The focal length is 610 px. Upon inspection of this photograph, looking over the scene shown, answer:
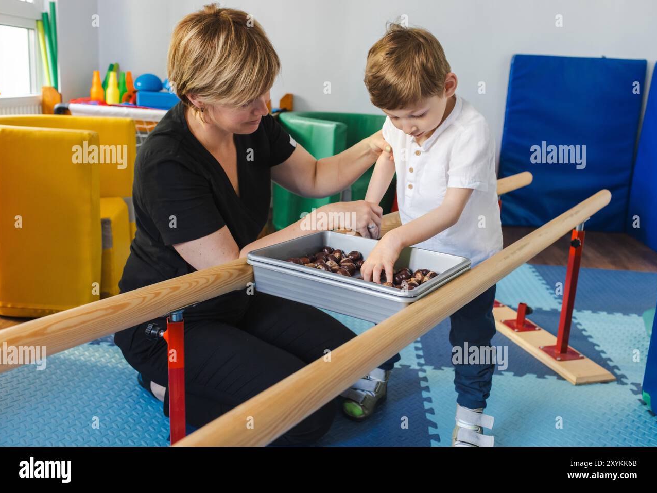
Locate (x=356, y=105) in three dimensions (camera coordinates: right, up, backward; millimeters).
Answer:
(190, 974, -4211)

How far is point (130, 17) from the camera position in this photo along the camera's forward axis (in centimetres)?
406

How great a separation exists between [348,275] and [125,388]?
1.10m

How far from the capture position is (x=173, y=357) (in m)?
1.12

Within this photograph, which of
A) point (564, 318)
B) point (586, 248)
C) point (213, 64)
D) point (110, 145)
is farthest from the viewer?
point (586, 248)

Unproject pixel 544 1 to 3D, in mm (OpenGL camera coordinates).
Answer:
(1398, 1587, -3948)

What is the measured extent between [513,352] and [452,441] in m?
0.78

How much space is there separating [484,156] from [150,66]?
326cm

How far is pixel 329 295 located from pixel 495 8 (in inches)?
137

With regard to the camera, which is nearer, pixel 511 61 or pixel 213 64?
pixel 213 64

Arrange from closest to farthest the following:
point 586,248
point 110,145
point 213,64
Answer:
point 213,64 → point 110,145 → point 586,248

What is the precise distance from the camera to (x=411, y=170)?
1.60 m

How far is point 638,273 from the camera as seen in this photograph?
3349 millimetres

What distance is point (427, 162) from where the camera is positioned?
1.56 metres

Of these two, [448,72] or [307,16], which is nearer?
[448,72]

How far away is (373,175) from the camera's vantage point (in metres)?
1.74

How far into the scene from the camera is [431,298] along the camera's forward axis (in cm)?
108

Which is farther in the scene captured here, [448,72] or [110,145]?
[110,145]

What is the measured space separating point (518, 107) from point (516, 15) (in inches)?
23.4

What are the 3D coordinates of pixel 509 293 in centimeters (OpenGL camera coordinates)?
(90, -23, -302)

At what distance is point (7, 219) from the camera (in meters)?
2.39

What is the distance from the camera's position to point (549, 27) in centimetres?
399

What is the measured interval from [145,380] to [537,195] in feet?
10.2
